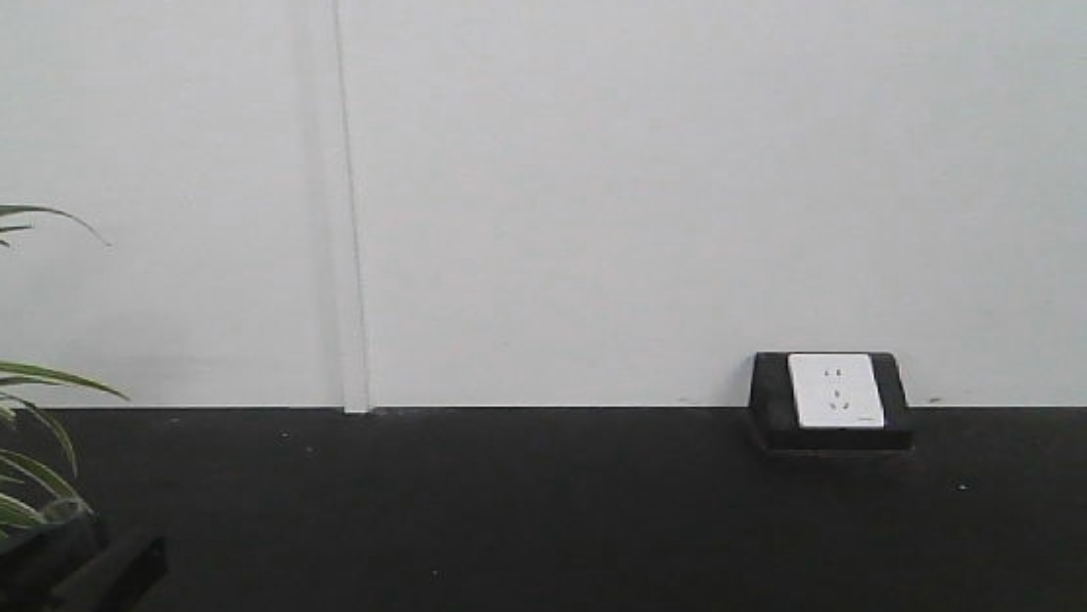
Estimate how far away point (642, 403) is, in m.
1.063
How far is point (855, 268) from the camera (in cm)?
100.3
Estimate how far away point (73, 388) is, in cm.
107.8
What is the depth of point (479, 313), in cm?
102.8
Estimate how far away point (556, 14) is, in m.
0.897
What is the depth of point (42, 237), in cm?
99.5
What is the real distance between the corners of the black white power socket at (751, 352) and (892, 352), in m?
0.158
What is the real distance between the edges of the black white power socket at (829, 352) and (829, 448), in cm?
10.4
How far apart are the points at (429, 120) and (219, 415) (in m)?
0.396
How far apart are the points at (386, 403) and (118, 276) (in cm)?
31.3
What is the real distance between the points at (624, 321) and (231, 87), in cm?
46.0
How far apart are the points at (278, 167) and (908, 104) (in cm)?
62.1
